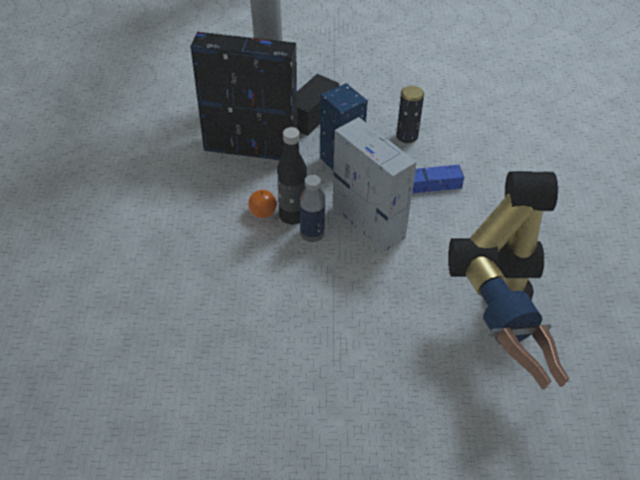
(1) Note to self: check how much farther pixel (627, 111) is from the camera than the bottle at (312, 210). Report lengths in feet. Just the number.
Solution: 1.2
(2) Compute the depth of the box at (372, 183) in camera coordinates. Report lengths in feet. Just the number.
Solution: 5.1
(3) Tell me how far into the scene pixel (490, 201) sits, measured from the camera. Report lengths in feet. Just the number.
Solution: 5.7
(4) How long would a straight line from the bottle at (312, 210) to pixel (589, 254) be? Report lengths in feet. Just the number.
Solution: 1.9
(5) From where the camera is, is pixel (455, 247) the more distant one compared to pixel (118, 205)?
Solution: No.
